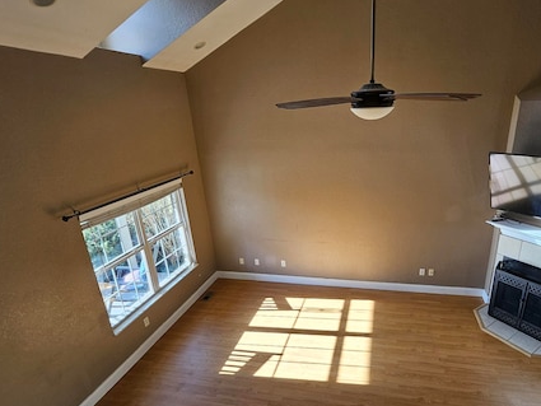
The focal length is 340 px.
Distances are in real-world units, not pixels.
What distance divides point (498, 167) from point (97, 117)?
434 cm

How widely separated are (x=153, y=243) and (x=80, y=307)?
46.4 inches

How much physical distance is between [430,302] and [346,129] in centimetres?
276

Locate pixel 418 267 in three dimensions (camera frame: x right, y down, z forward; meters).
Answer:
(2.23, 0.98, 4.83)

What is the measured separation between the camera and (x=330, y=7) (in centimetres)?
416

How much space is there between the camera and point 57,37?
3.08 m

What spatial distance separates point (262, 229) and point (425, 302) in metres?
2.70

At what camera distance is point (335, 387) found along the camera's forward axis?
3.45 m

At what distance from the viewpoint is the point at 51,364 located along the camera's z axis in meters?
3.33

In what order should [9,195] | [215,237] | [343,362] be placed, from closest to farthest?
[9,195], [343,362], [215,237]

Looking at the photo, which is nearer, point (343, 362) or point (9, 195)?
point (9, 195)

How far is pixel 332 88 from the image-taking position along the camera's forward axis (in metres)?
4.43

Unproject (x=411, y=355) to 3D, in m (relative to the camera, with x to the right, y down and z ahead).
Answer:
(1.66, 1.79, 3.73)

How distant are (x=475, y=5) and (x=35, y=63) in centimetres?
433

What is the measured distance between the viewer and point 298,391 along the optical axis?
11.4 ft

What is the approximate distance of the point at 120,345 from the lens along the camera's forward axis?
4074 mm

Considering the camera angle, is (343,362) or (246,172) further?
(246,172)

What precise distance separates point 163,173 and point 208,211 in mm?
1232

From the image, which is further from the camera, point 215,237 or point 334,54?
point 215,237

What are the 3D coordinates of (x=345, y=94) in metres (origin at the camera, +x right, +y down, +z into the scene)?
(0.99, -1.38, 4.39)

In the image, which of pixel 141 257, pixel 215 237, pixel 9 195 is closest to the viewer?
pixel 9 195

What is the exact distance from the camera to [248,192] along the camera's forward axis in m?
5.36

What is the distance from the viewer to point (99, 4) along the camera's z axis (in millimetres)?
2819
